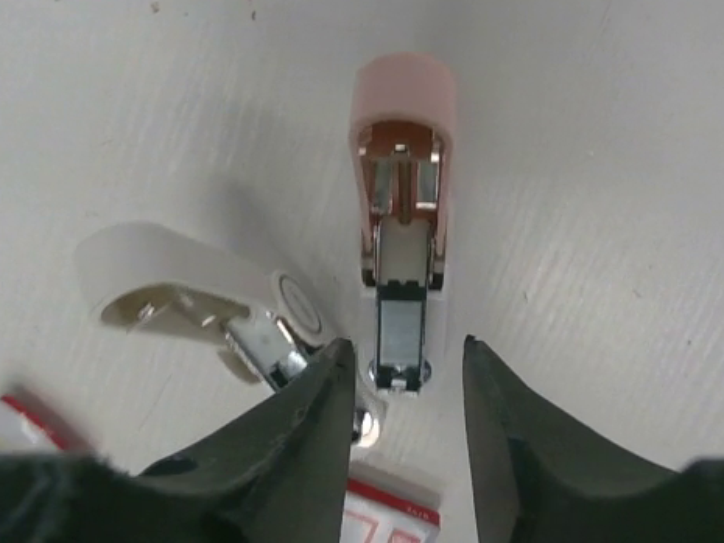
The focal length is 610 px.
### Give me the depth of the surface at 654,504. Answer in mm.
41 mm

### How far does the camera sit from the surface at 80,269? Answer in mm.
132 mm

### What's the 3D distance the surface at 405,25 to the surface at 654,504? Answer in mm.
165 mm

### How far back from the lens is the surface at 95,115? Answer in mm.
195 mm

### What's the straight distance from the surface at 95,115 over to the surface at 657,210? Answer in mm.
177 mm

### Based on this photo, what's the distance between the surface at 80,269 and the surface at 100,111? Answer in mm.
82 mm

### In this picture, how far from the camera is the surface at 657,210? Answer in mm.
180 mm

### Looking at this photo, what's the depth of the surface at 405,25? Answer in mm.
179 mm

